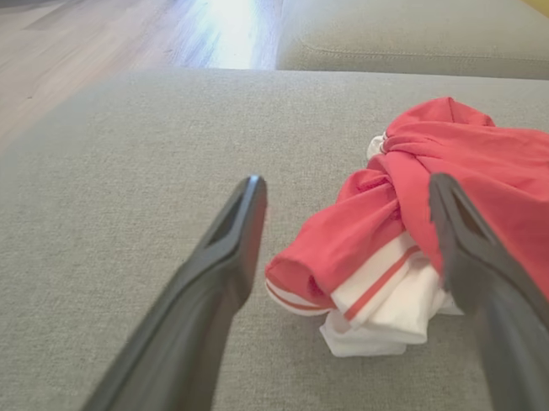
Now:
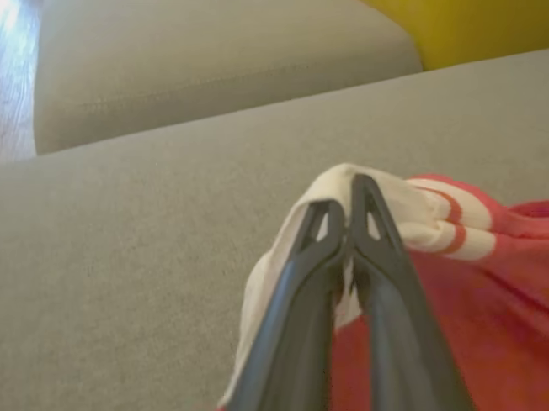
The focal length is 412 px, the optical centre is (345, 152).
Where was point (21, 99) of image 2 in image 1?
[247, 54]
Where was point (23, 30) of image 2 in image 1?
[254, 5]
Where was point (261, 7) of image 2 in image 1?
[462, 9]
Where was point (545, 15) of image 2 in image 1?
out of view
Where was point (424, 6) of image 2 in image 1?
out of view
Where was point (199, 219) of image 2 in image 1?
hidden
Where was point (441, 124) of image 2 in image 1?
out of view
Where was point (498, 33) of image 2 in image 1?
out of view
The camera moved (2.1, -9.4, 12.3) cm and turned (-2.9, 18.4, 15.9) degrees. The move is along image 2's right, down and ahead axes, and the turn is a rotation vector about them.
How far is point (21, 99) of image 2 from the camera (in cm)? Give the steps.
Match in image 1: (247, 54)
Lens distortion: too large to triangulate
Estimated depth: about 112.8 cm
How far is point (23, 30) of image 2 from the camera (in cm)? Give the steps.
Match in image 1: (254, 5)
Lens distortion: too large to triangulate
Estimated depth: about 153.7 cm
